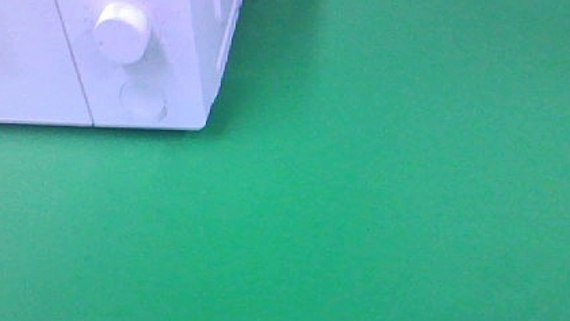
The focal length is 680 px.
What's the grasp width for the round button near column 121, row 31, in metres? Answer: 0.04 m.
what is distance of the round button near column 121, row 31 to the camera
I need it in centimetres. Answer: 44 cm.
